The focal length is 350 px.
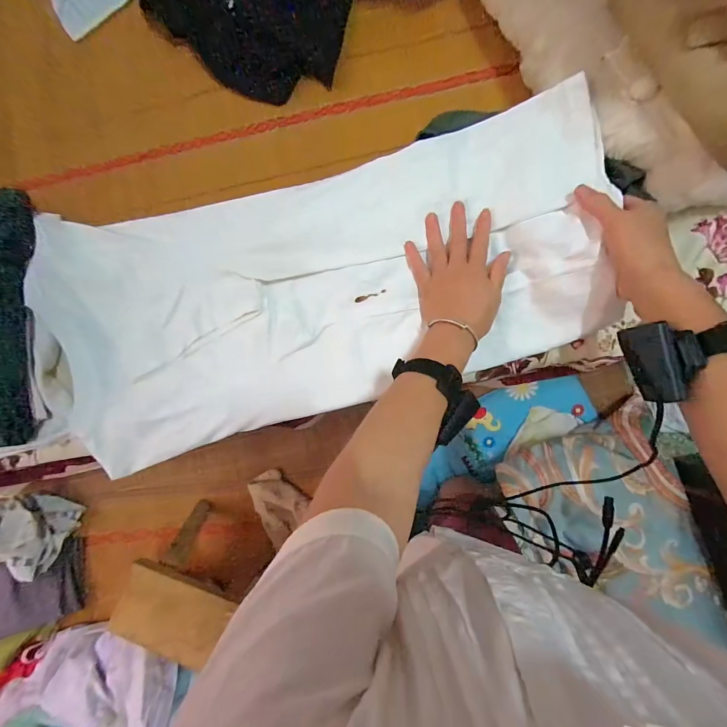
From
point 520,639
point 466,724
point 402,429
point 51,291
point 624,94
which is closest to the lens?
point 466,724

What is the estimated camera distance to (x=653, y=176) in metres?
0.396

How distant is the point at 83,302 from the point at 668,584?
1.093 meters

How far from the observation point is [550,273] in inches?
16.13

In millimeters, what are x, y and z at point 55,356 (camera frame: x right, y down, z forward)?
(-401, -9, 456)

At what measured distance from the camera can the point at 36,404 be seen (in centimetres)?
43.4

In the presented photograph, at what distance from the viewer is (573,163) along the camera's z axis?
0.396 m

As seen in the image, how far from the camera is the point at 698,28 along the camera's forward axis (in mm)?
320

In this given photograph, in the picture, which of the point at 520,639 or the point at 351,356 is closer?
the point at 520,639

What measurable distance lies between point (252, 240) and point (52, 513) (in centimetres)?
85.9

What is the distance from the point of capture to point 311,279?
45.5 cm

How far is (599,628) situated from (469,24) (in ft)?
2.185

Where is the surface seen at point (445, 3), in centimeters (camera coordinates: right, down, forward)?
(10.7, -47.0, 45.7)

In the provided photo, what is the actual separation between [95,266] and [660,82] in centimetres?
66.3

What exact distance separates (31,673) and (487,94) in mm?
1449

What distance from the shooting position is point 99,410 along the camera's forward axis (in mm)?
468

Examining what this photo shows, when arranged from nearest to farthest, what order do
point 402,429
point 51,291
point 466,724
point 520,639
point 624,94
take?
1. point 466,724
2. point 520,639
3. point 402,429
4. point 624,94
5. point 51,291

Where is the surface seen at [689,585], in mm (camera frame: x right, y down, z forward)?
(633, 432, 679)

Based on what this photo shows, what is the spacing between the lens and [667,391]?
302 millimetres

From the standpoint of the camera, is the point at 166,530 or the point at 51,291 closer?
the point at 51,291

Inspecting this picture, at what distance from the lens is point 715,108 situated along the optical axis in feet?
1.035

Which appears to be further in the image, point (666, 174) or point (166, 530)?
point (166, 530)

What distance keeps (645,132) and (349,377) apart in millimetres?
427
